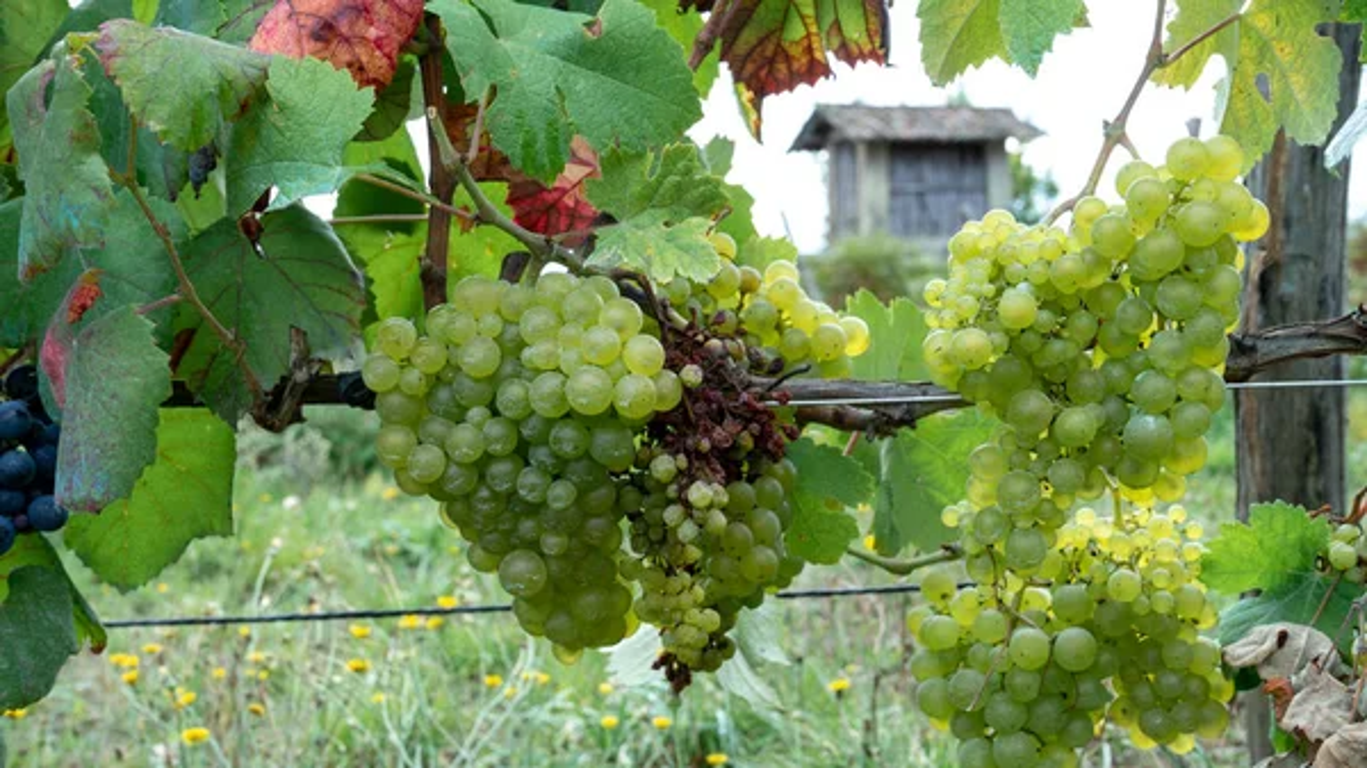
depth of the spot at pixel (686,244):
78 cm
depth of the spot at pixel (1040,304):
80 cm
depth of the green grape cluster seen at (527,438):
80 cm
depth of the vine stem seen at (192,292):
82 cm
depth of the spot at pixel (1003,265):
81 cm
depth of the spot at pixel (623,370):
79 cm
